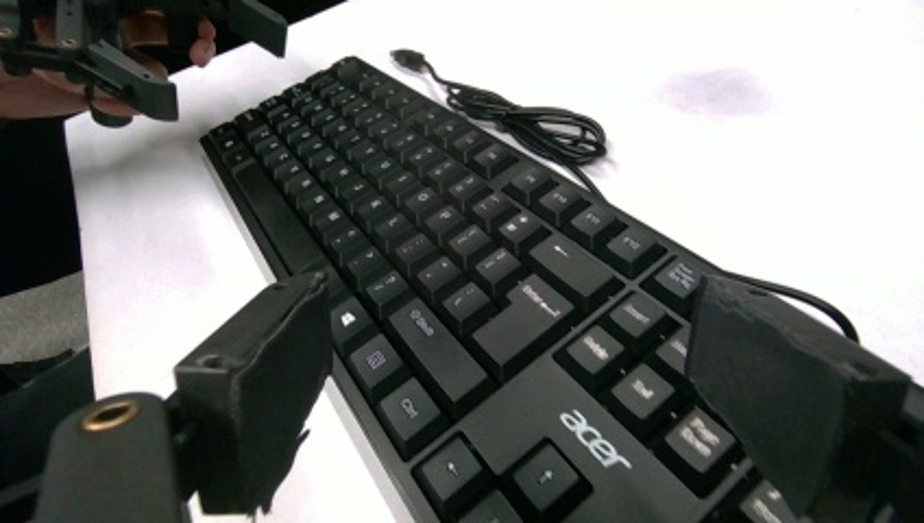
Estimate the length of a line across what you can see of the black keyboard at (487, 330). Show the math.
Actual size ≈ 12.5 cm
Edge pixels: (353, 407), (658, 234)
Size in pixels = √((658 - 353)² + (407 - 234)²) = 351 px
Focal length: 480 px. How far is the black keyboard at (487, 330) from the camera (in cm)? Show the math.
Depth = focal length × actual size / size in pixels = 480 × 12.5 / 351 = 17.1 cm
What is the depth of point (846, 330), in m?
0.149
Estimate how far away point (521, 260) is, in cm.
18.6
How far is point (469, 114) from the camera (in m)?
0.290
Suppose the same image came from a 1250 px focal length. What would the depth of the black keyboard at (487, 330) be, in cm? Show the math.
Depth = focal length × actual size / size in pixels = 1250 × 12.5 / 351 = 44.5 cm
